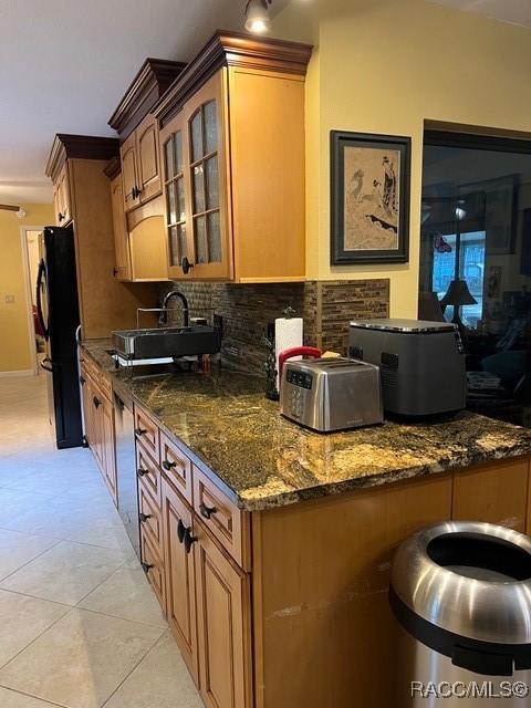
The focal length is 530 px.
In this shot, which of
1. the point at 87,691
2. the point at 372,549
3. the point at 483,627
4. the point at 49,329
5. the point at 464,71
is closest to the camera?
the point at 483,627

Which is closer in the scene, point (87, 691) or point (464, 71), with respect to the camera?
point (87, 691)

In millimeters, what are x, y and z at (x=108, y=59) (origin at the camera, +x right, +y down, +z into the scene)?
(-746, -1405, 2504)

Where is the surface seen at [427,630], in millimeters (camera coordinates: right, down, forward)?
(339, 578, 1101)

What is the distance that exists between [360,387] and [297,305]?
69 centimetres

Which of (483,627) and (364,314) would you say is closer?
(483,627)

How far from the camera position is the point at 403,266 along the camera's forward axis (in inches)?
85.2

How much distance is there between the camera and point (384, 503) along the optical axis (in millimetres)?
1336

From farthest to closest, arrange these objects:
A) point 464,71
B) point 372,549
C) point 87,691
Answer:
point 464,71
point 87,691
point 372,549

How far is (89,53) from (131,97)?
420 millimetres

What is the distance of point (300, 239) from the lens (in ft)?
6.73

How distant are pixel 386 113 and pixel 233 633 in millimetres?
1861

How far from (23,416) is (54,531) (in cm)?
278

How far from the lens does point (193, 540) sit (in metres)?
1.53

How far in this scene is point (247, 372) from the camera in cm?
263

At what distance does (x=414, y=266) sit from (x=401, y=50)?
820 mm

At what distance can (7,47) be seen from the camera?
2.34 m

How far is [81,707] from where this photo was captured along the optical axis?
1.71 meters

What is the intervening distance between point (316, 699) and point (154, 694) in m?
0.72

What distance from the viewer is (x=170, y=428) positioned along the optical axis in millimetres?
1665

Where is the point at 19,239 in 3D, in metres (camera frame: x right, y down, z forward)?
(-3.36, -1.56, 7.16)

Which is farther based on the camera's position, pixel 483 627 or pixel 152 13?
pixel 152 13

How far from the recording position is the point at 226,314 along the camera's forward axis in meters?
2.92
